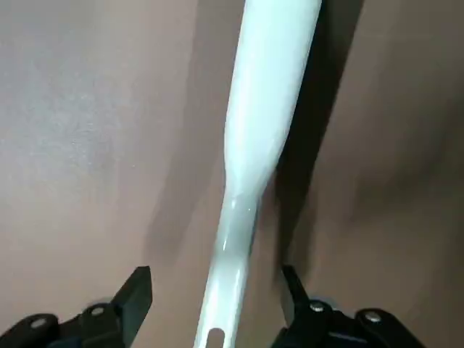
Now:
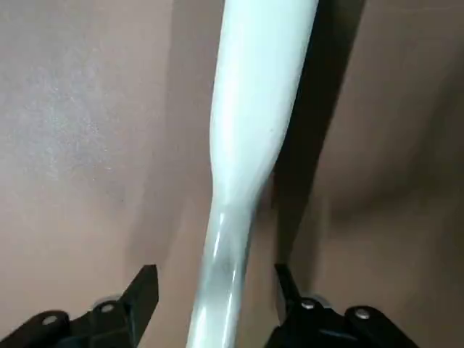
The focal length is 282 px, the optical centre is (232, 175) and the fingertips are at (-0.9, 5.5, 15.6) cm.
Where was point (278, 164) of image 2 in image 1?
[281, 158]
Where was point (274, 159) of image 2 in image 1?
[279, 154]
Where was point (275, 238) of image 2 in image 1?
[276, 236]
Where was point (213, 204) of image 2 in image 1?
[226, 196]
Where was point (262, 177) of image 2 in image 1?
[268, 168]
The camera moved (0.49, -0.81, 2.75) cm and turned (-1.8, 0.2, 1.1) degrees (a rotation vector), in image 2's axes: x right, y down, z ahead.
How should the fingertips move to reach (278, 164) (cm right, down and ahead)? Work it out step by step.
Same point in image 1: (281, 158)
Lens distortion: small, but there's too little parallax to triangulate reliably
Estimated depth ~ 19.1 cm
Right of the camera = (x - centre x) * depth / focal length = (278 - 232) * 19.1 / 282 = 3.1 cm
Down from the camera = (y - centre y) * depth / focal length = (164 - 175) * 19.1 / 282 = -0.7 cm
Offset = (right, down, depth) - fingertips = (3.1, -0.7, 19.1) - (-0.9, 5.5, 15.6) = (4.0, -6.2, 3.5) cm
Between the fingers? no
